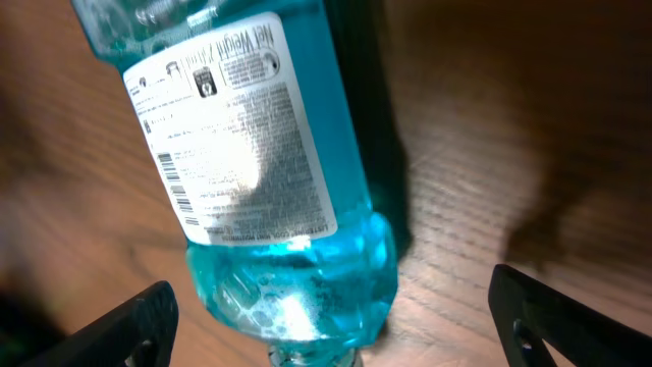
Input: Looking at this photo directly, which side of the picture is the barcode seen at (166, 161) on, left or right?
Output: left
Input: Is a left pan the correct fix for the barcode being off-centre?
Output: yes
